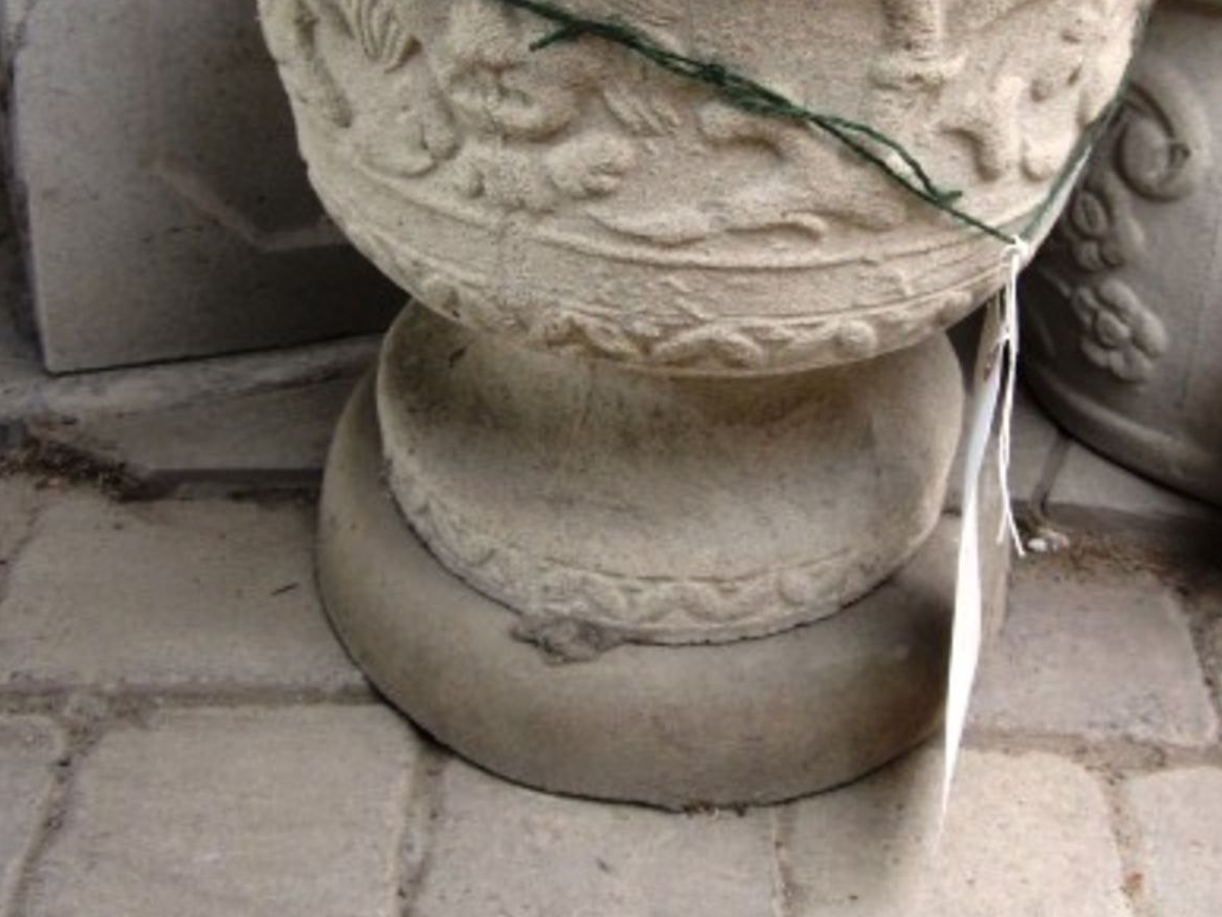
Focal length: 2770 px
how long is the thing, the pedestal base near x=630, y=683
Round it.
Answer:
25 cm
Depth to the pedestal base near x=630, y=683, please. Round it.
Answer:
108 cm
